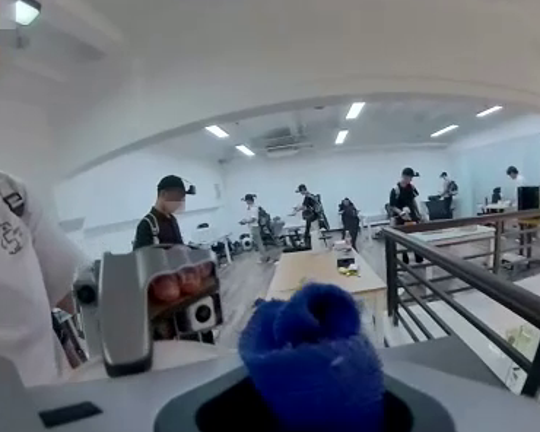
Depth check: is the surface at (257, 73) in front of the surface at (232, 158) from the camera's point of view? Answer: Yes.
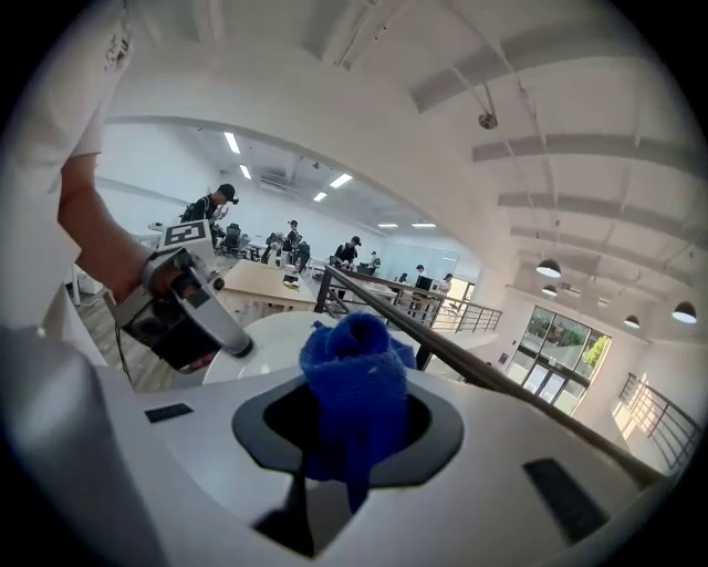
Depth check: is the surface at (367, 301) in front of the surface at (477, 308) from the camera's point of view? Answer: Yes.
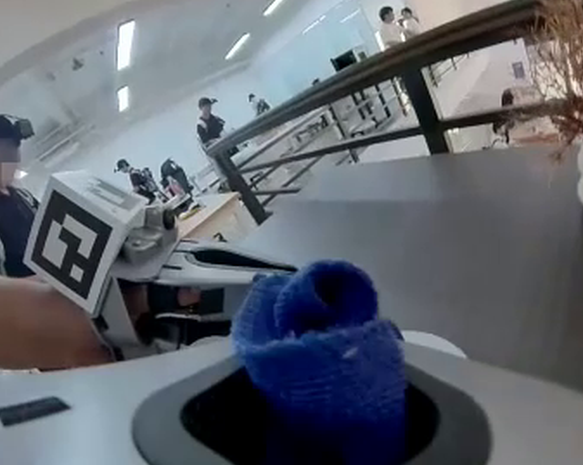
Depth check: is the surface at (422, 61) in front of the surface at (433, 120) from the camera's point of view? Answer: Yes.
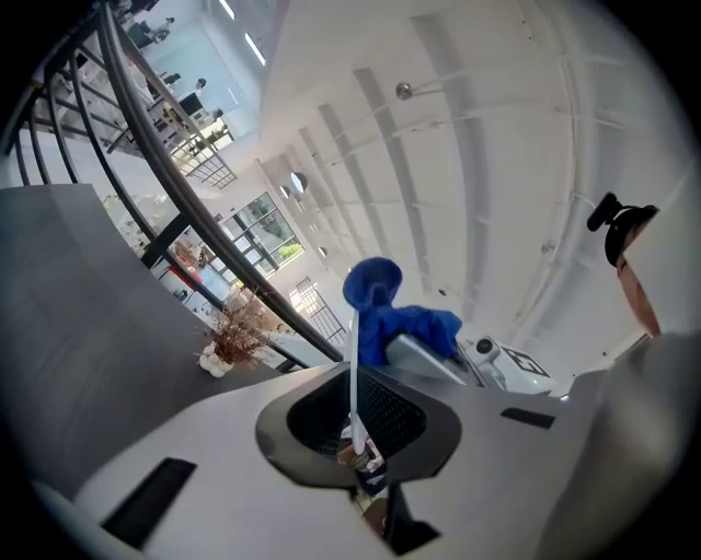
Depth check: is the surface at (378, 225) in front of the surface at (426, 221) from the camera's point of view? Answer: No.
